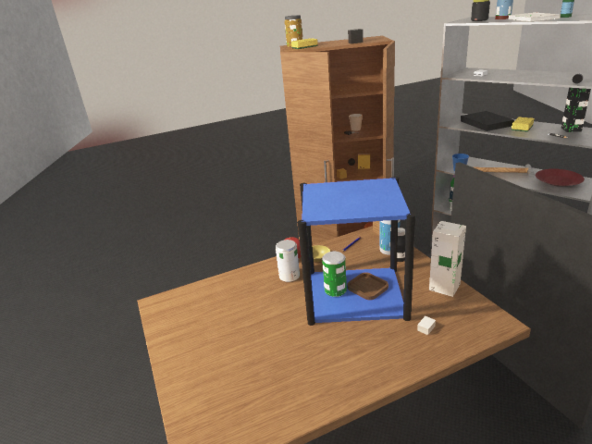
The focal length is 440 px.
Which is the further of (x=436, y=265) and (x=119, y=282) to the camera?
(x=119, y=282)

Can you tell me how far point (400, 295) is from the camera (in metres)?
1.277

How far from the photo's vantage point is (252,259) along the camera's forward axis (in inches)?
104.95

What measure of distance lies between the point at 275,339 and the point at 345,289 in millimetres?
261

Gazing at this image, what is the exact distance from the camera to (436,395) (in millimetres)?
1695

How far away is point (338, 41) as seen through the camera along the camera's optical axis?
2.263 m

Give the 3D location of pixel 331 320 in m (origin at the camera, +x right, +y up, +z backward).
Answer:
(0.098, -0.271, -1.218)

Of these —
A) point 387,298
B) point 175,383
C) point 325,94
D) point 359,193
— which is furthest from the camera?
point 325,94

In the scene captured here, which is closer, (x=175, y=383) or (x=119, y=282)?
(x=175, y=383)

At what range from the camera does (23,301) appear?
8.189 ft

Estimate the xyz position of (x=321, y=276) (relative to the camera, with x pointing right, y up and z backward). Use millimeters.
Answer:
(80, -171, -1397)

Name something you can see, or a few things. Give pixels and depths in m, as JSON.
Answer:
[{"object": "block", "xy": [426, 325], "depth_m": 1.148}, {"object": "box", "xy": [447, 257], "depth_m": 1.222}, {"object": "can", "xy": [334, 274], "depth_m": 1.254}]

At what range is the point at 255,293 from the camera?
136.5 centimetres

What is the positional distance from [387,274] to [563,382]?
30.54 inches

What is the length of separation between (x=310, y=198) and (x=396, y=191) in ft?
0.755

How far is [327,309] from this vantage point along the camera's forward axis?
1.252 m

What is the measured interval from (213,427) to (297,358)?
0.856ft

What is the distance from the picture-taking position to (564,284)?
4.677ft
